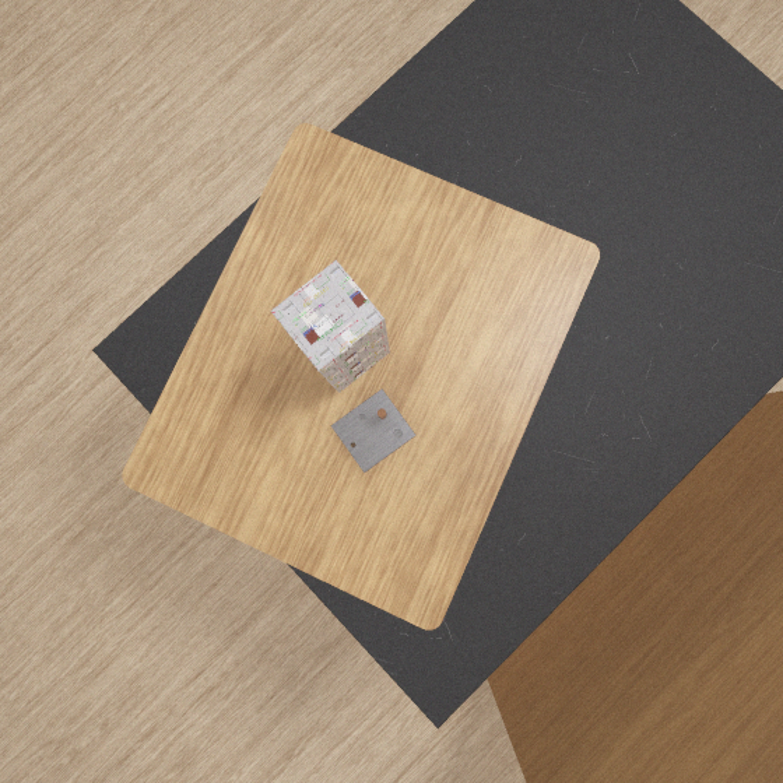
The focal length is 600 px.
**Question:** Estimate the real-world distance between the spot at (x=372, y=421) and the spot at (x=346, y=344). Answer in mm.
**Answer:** 181 millimetres

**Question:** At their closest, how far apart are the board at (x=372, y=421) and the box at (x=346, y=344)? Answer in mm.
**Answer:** 27 millimetres

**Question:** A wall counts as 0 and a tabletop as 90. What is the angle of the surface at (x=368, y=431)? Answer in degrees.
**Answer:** 90°

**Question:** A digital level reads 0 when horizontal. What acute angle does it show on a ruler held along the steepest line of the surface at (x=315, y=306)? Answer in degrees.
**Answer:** 0°

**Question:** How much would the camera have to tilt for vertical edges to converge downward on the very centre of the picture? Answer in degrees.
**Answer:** 7°

